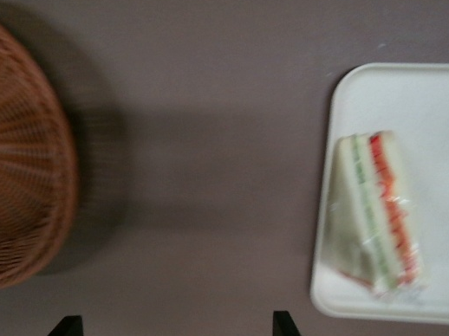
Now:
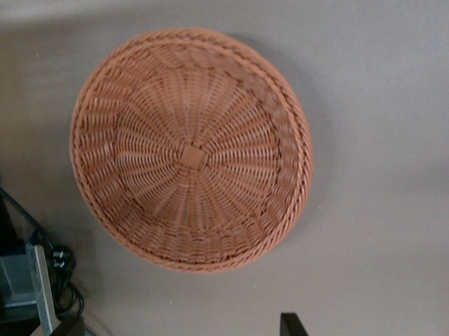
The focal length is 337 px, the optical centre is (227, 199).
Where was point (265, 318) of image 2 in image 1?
out of view
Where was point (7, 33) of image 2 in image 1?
out of view
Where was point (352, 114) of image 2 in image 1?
[150, 122]
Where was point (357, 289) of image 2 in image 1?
[167, 325]
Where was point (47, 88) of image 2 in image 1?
out of view
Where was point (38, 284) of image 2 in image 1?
out of view
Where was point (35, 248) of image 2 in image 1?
out of view
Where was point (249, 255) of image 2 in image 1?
[13, 274]
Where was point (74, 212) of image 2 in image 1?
out of view
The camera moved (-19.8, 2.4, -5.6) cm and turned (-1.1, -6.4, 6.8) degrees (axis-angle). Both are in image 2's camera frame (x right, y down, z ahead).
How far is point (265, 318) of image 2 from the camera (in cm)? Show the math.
Same point in image 1: out of view, so can't triangulate
Depth by eye: about 52.6 cm
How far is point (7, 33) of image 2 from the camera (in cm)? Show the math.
Same point in image 1: out of view, so can't triangulate
Depth by eye: about 42.6 cm
